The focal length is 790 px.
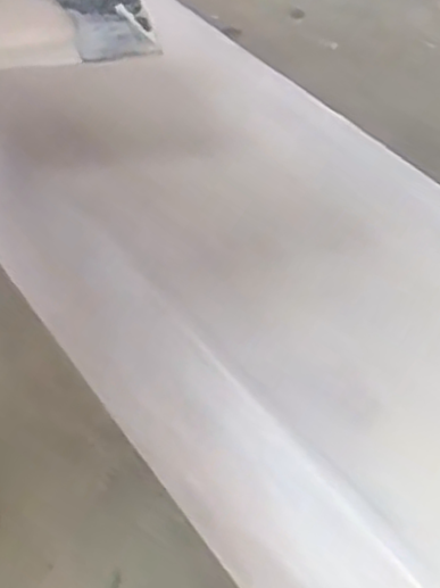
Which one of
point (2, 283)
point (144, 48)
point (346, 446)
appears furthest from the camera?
point (2, 283)

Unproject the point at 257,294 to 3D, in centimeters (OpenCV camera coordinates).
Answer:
(1.9, -0.1, 41.0)

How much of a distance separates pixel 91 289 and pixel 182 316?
9.0 centimetres

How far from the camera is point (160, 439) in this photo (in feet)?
1.525

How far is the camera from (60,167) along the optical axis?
17.89 inches

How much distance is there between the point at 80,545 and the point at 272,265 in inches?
9.79

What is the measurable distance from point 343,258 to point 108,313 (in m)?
0.136

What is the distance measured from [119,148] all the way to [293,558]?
25.5cm

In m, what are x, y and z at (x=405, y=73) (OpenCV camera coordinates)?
(0.247, -0.296, 1.055)

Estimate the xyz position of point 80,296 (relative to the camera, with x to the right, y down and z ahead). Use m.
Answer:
(-0.085, 0.001, 0.476)

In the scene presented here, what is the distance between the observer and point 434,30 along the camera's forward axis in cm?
115.6

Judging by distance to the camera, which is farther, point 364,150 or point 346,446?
point 364,150

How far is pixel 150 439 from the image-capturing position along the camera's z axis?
47.9 centimetres

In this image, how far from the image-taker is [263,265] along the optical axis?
429 mm

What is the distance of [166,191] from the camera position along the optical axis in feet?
1.515

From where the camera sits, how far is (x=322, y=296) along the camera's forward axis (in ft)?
1.360

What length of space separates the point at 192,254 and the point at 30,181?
0.389 ft

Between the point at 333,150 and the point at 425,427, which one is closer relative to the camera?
the point at 425,427

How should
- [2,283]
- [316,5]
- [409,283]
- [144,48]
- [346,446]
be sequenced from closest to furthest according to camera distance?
[346,446], [144,48], [409,283], [2,283], [316,5]

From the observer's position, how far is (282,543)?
0.394 metres

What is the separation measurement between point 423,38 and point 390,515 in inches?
37.54

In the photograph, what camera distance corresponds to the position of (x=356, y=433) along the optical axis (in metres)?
0.353

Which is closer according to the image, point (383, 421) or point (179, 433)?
point (383, 421)
